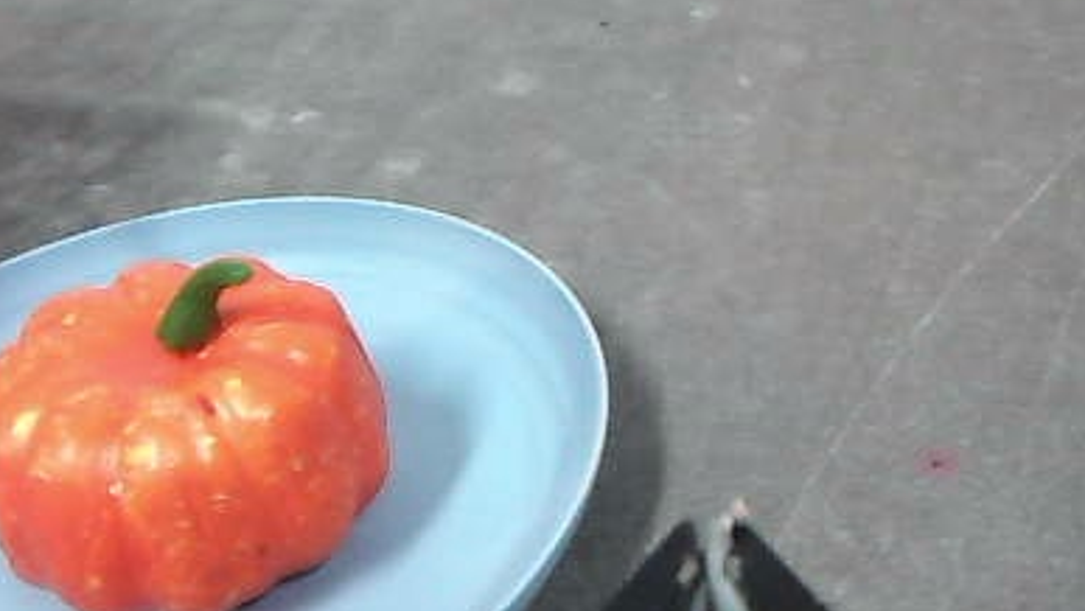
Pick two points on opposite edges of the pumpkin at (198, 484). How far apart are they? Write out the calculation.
True span ~ 7.6 cm
Edge pixels: (118, 277), (244, 604)
Span in the image = sqrt((244 - 118)**2 + (604 - 277)**2) = 350 px
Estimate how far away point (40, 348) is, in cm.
25.3
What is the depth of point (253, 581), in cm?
25.3
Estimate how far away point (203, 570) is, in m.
0.24
